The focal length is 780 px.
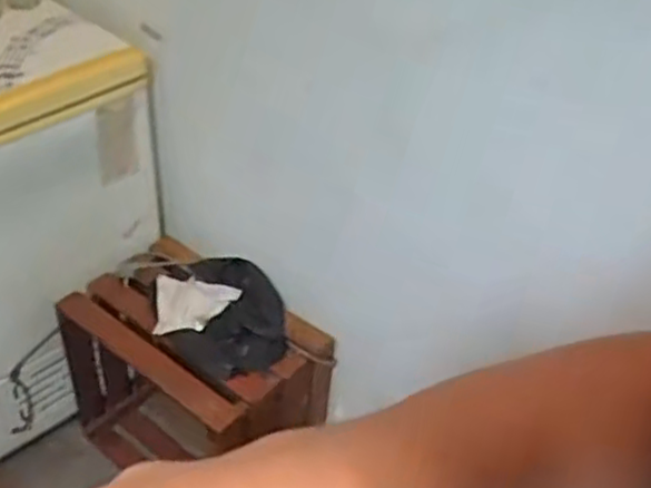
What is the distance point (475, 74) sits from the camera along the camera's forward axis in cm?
120.3

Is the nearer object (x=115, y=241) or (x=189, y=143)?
(x=115, y=241)

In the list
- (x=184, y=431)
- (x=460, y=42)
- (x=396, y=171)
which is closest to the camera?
(x=460, y=42)

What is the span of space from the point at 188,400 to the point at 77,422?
52.4cm

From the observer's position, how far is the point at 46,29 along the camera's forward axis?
156.0 cm

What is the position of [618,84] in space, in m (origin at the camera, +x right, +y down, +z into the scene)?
(0.384, -0.209, 1.127)

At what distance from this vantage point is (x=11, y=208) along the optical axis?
1397mm

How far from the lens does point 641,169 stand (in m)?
1.245

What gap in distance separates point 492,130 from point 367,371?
1.934 ft

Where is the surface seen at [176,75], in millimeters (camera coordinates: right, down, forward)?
(-345, -387, 1811)

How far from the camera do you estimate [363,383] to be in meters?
1.623

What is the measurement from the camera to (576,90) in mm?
1171

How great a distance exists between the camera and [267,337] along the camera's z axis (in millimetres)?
1409

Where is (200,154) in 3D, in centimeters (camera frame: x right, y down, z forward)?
(-28.1, -20.0, 176.1)

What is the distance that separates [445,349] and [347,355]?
0.210m

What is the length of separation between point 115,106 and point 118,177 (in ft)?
0.527

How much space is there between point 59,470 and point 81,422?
0.390 feet

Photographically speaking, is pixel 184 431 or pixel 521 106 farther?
pixel 184 431

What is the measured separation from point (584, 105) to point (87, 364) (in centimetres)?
106.7

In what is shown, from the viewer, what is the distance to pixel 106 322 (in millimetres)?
1420

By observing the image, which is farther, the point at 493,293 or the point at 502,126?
the point at 493,293

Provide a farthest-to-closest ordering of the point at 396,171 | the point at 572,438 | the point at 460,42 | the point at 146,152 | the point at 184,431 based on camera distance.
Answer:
the point at 184,431, the point at 146,152, the point at 396,171, the point at 460,42, the point at 572,438

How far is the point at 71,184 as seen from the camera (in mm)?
1459
